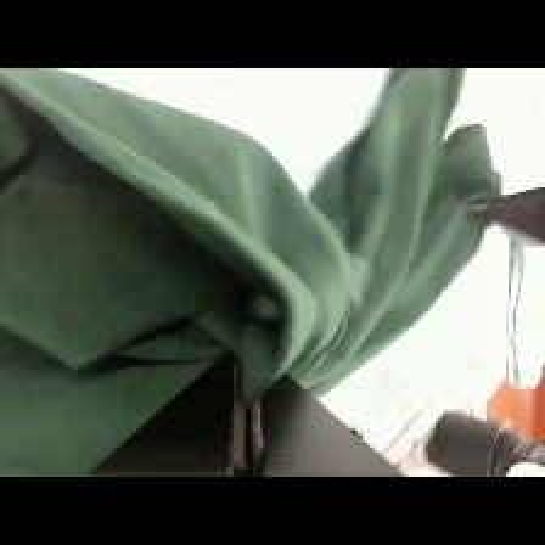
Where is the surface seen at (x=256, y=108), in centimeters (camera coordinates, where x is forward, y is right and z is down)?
(36.3, 0.2, -10.8)

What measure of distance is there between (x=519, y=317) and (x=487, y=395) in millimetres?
171

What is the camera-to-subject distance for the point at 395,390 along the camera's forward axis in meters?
0.59

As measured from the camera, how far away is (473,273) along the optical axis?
74.7 centimetres

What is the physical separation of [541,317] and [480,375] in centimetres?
33.9

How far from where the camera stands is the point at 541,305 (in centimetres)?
106.5

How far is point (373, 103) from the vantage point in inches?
18.32

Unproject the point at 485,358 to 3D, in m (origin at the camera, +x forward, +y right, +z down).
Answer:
(0.829, 0.328, 0.109)

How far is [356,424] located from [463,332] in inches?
11.01

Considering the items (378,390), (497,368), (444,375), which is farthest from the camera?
(497,368)

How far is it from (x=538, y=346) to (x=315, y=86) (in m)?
0.87

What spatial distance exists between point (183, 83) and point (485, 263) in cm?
59.0

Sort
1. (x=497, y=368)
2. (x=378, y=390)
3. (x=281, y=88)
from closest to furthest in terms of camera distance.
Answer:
1. (x=281, y=88)
2. (x=378, y=390)
3. (x=497, y=368)

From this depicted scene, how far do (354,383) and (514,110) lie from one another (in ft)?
1.65

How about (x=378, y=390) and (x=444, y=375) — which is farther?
(x=444, y=375)

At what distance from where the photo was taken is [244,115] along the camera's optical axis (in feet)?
1.16

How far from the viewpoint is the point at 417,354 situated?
62.8 cm

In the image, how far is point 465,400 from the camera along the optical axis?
77.7 centimetres

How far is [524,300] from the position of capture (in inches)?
38.10

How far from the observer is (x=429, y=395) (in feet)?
2.20

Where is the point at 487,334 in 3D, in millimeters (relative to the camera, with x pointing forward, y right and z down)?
(825, 330, 74)

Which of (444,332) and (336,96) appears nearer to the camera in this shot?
(336,96)

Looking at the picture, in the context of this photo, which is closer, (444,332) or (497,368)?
(444,332)
